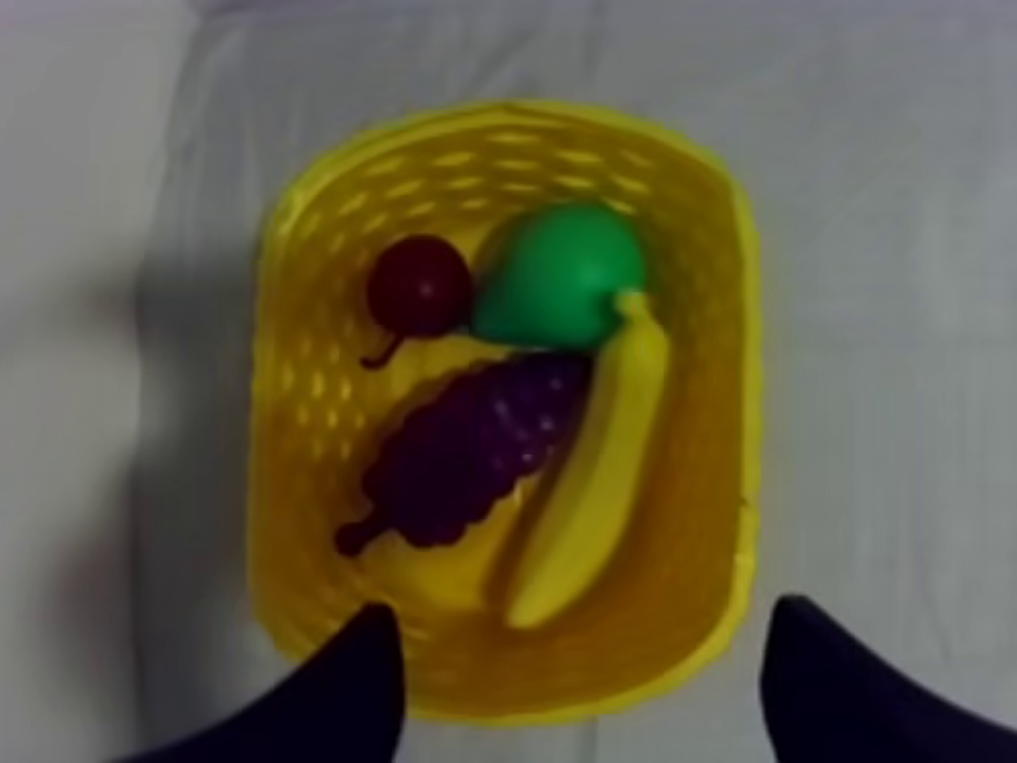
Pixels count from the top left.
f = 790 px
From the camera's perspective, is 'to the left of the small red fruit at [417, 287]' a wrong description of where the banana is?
yes
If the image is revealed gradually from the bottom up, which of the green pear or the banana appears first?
the banana
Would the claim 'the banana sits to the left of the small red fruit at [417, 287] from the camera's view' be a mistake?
yes
